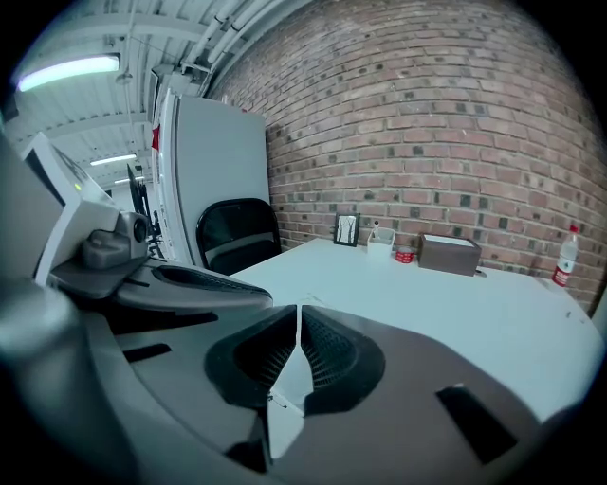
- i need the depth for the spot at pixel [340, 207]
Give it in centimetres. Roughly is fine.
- 66 centimetres
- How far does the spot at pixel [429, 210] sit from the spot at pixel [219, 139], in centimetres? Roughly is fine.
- 94 centimetres
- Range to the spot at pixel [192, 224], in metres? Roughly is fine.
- 0.52 metres
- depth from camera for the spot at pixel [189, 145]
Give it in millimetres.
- 444 millimetres
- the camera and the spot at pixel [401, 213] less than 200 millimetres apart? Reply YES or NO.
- NO
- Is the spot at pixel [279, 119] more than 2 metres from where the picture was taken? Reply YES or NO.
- NO
